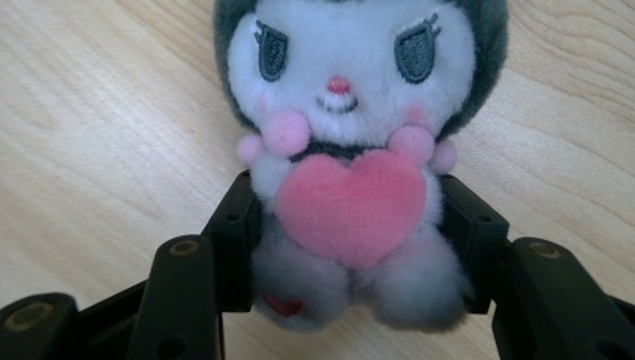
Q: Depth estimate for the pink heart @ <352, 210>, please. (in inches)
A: Approximately 2.3 in.
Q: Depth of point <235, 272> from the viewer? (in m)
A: It's about 0.072 m away.
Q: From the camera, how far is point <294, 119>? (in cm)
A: Point <294, 119> sits about 6.4 cm away.
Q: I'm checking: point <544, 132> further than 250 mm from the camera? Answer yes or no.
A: no
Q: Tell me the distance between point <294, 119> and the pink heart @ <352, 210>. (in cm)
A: Around 2.1 cm.
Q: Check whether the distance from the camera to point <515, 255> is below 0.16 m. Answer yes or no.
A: yes
